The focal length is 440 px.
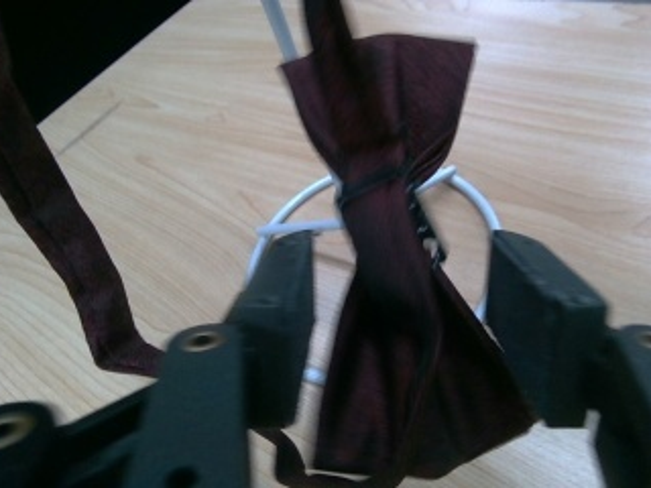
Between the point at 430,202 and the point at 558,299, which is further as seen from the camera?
the point at 430,202

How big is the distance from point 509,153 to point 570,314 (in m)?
0.197

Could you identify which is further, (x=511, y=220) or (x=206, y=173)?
(x=206, y=173)

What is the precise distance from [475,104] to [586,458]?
20.6 centimetres

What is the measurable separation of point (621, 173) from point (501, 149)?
0.206 feet

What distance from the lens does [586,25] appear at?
283mm

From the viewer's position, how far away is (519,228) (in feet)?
0.697

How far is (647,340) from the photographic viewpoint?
2.47 inches

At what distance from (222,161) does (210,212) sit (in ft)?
0.153

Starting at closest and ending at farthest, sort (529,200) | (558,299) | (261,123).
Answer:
(558,299)
(529,200)
(261,123)

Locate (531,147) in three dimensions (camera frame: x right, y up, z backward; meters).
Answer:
(0.116, 0.055, -0.239)

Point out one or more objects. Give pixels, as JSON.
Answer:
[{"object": "dark red bow tie", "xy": [391, 267]}]

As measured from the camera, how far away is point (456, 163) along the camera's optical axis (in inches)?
9.83

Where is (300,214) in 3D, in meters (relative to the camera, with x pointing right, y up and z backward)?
(-0.014, 0.017, -0.265)

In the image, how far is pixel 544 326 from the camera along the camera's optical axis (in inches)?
2.81

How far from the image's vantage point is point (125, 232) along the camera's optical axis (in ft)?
1.010

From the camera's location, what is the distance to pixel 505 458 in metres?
0.160

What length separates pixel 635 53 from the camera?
25.3 centimetres
